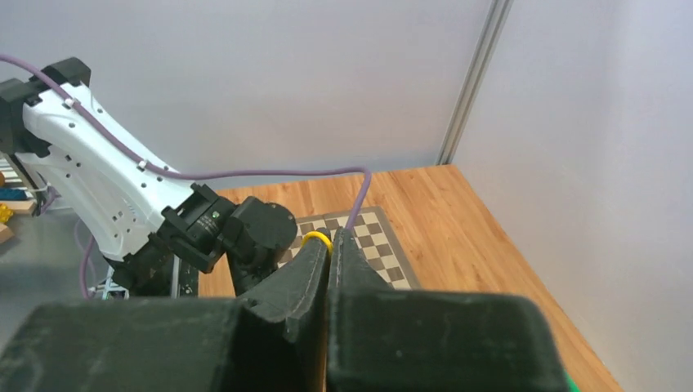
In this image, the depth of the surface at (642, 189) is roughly 540 mm.
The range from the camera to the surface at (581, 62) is 612 mm.
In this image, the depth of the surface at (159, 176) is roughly 397 mm.
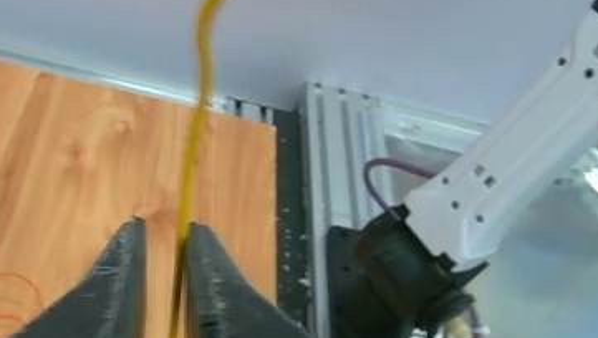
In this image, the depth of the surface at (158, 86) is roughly 835 mm.
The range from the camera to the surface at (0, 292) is 548 mm.
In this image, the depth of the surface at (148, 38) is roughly 800 mm.
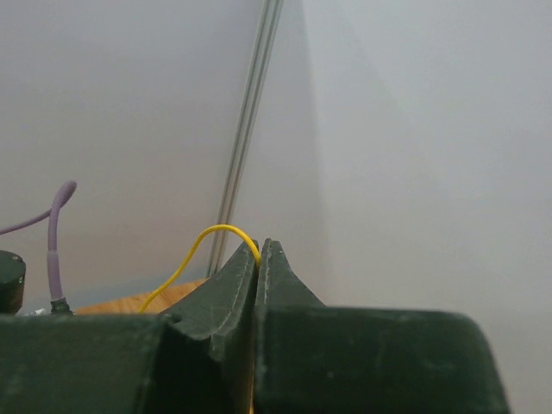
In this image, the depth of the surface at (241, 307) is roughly 85 mm.
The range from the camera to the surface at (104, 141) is 791 mm.
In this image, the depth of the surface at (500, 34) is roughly 527 mm.
